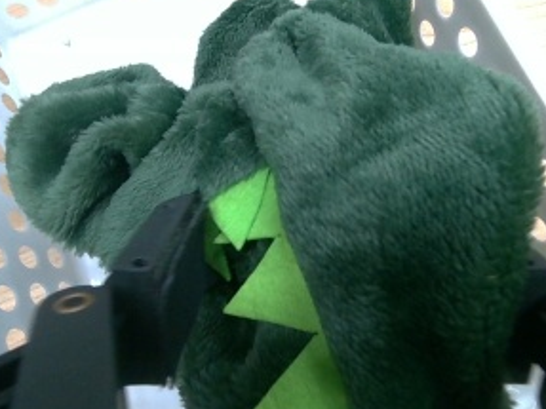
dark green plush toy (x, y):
<362, 191>
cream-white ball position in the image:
not found
